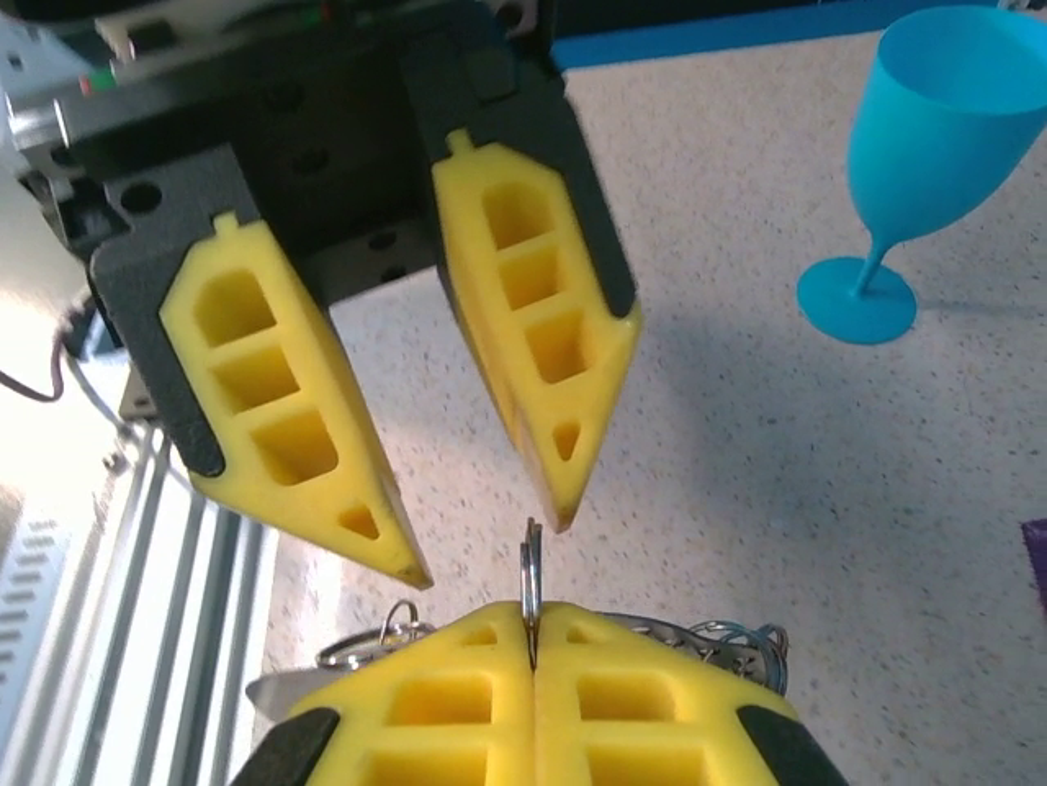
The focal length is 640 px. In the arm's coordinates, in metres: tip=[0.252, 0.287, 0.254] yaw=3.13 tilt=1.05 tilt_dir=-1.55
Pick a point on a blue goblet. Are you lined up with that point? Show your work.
Blue goblet: pixel (943, 131)
Going straight down, the gripper lands at: (568, 764)
Error right in the picture ≈ 0.175 m
Error up in the picture ≈ 0.227 m
Picture right, in the arm's axes = (cos(yaw), sin(yaw)) = (cos(3.13), sin(3.13)) = (-1.000, 0.012)
Picture up, in the arm's axes = (-sin(yaw), cos(yaw)) = (-0.012, -1.000)
Move = error right · picture right + error up · picture up = 0.175 · (-1.000, 0.012) + 0.227 · (-0.012, -1.000) = (-0.178, -0.225) m
Target = tip + move = (0.252, 0.287) + (-0.178, -0.225) = (0.074, 0.062) m
Distance to move = √((-0.178)² + (-0.225)²) = 0.287 m
Lined up (within 0.02 m)? 0.287 ≥ 0.02, so no
